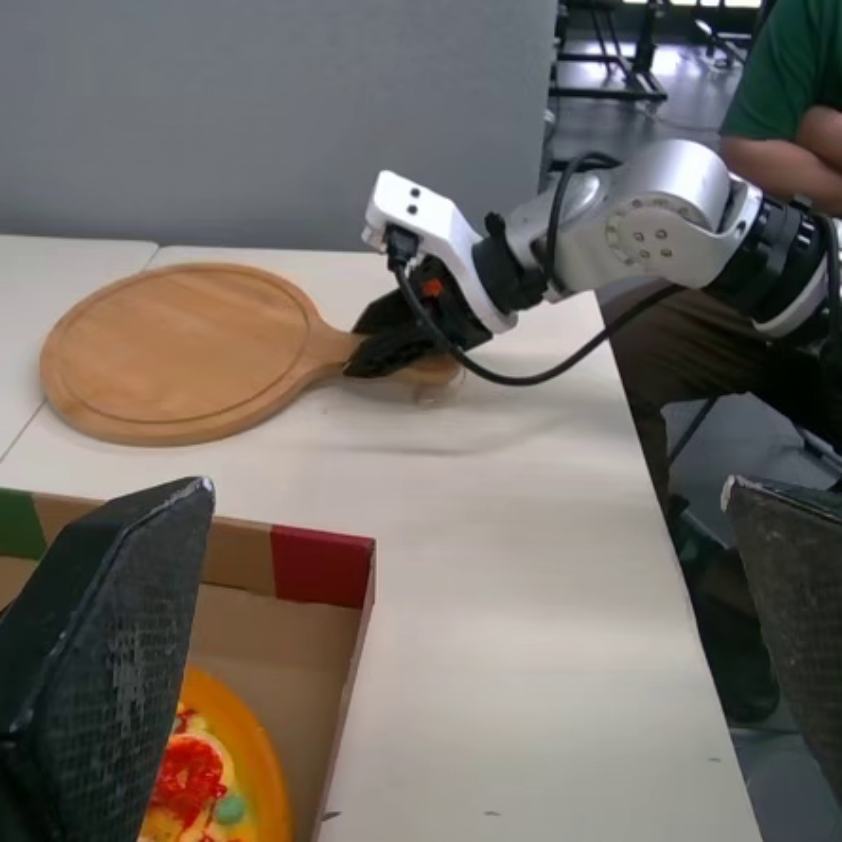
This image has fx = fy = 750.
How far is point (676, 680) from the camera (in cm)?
34.3
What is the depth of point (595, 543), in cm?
40.4
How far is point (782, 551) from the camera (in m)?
0.088
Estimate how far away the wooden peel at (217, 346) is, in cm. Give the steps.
Physical size ≈ 19.4 cm
Edges: (45, 389), (322, 320)
Apparent size = √((322 − 45)² + (389 − 320)²) = 285 px
Distance = focal length × physical size ÷ apparent size = 750 × 19.4 ÷ 285 = 51.1 cm
